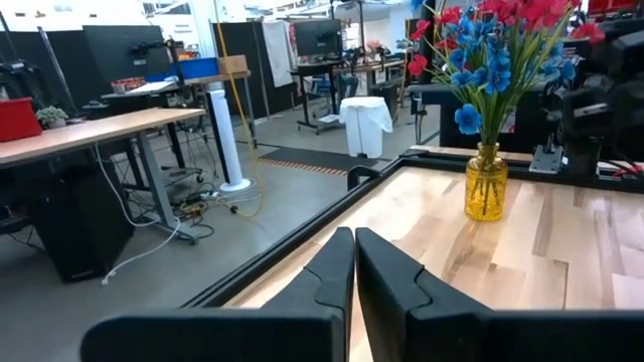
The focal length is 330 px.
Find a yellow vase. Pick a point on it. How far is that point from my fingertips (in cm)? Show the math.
Where the fingertips would meet: pixel (355, 241), depth ≈ 11.0 cm
Yellow vase: pixel (486, 170), depth ≈ 53.2 cm
Forward = object depth − fingertip depth = 53.2 − 11.0 = 42.2 cm
Right of the fingertips ≈ 25.5 cm
Down from the fingertips ≈ -4.2 cm
Distance = √(forward² + right² + down²) = √(42.2² + 25.5² + (-4.2)²) = 49.5 cm
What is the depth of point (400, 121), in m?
4.641
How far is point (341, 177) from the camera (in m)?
3.125
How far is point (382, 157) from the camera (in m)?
3.516
